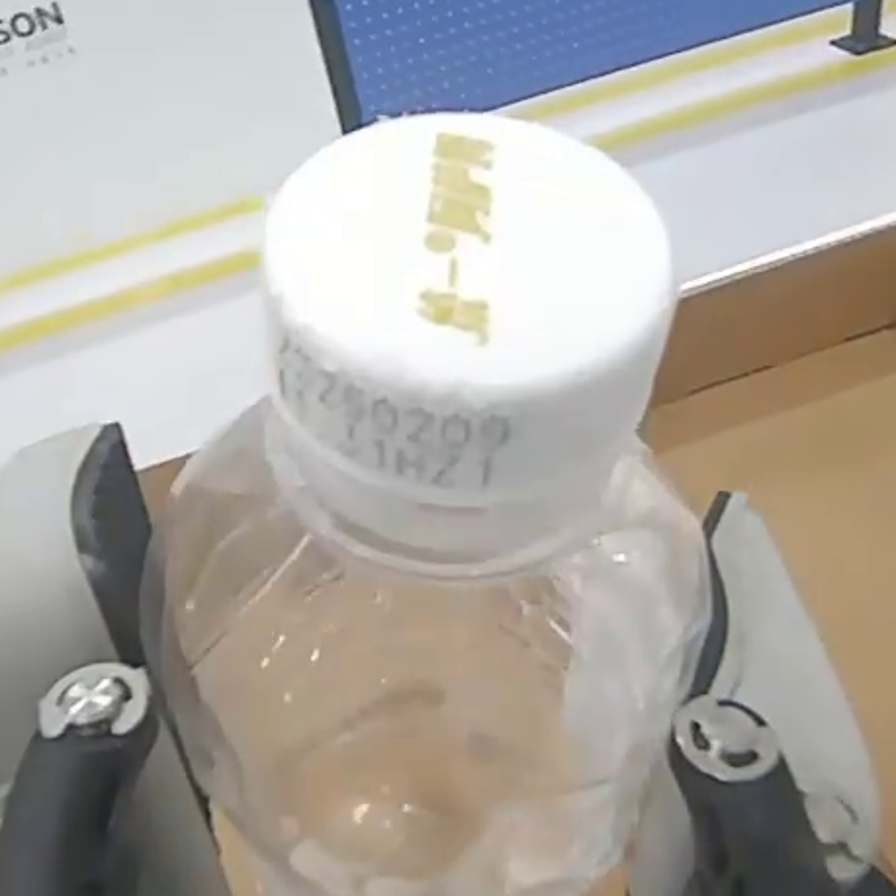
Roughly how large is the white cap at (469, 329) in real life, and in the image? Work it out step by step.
Actual size ≈ 4.1 cm
Opposite edges: (469, 116), (469, 546)
Apparent size = 546 - 116 = 430 px
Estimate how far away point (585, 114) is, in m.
2.426
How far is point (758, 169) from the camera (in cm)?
215.9
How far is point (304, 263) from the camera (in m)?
0.078
